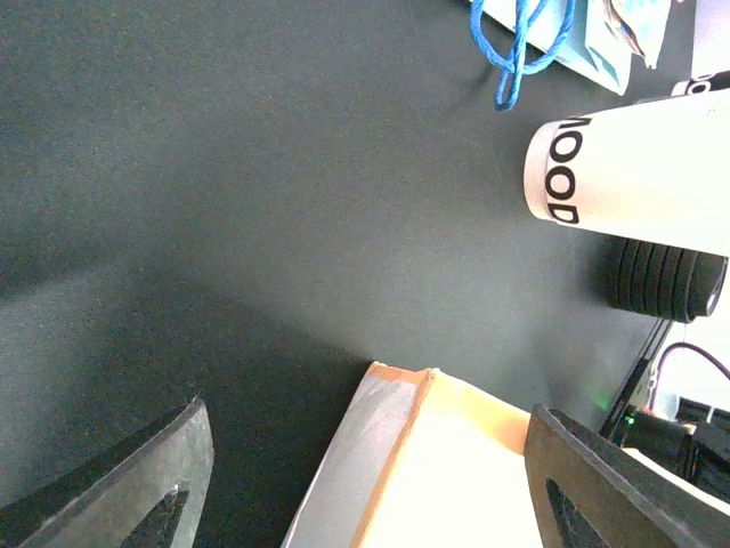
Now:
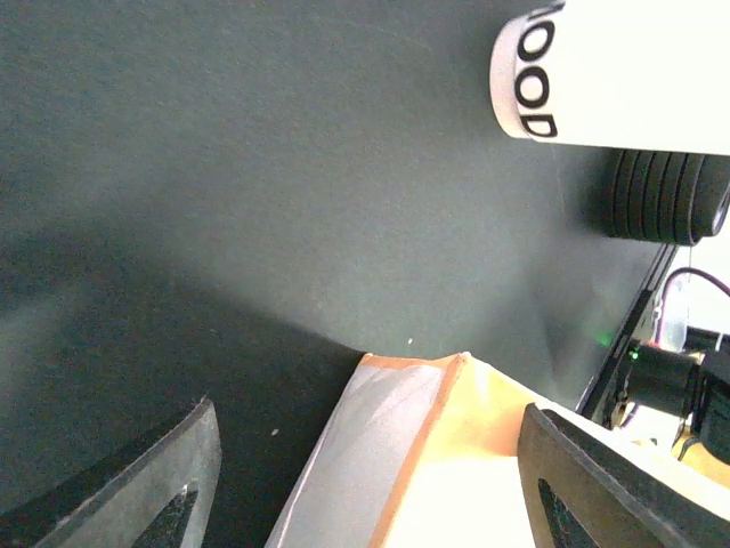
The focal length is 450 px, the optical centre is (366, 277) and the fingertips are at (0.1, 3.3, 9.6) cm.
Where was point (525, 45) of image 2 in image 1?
[556, 148]
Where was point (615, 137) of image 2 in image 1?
[629, 228]
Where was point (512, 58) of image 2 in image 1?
[545, 158]
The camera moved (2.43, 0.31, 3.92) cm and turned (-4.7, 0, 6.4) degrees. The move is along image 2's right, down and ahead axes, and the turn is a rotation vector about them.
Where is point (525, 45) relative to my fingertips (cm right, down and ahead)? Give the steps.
Match in image 1: (556, 148)
Lens distortion: small
With the camera's turn undone = (556, 148) rotated by (4.7, 0, -6.4) degrees = (543, 86)
Disparity in y = 86 - 45 = 41 px
Pixels from centre = 86 - 277 = -191 px
Depth = (focal length × move down - pixels from centre × move ahead) / disparity = (450 × 0.31 - (-191) × 3.92) / 41 = (139.5 - (-748.72)) / 41 = 888.22 / 41 = 21.7 cm
Right of the camera ≈ 7.8 cm
Down from the camera ≈ -11.3 cm
Offset = (right, down, depth) - fingertips = (7.8, -11.3, 21.7) - (0.1, 3.3, 9.6) = (7.7, -14.6, 12.1) cm
Between the fingers? no
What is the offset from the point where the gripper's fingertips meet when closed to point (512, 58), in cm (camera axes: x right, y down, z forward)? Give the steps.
Match in image 1: (545, 158)
Lens distortion: small
With the camera's turn undone = (545, 158) rotated by (4.7, 0, -6.4) degrees = (533, 98)
Disparity in y = 98 - 58 = 40 px
Pixels from centre = 98 - 277 = -179 px
Depth = (focal length × move down - pixels from centre × move ahead) / disparity = (450 × 0.31 - (-179) × 3.92) / 40 = (139.5 - (-701.68)) / 40 = 841.18 / 40 = 21.0 cm
Right of the camera = (x - centre x) × depth / focal length = (512 - 366) × 21.0 / 450 = 6.8 cm
Down from the camera = (y - centre y) × depth / focal length = (58 - 277) × 21.0 / 450 = -10.2 cm
Offset = (right, down, depth) - fingertips = (6.8, -10.2, 21.0) - (0.1, 3.3, 9.6) = (6.7, -13.5, 11.4) cm
Between the fingers? no
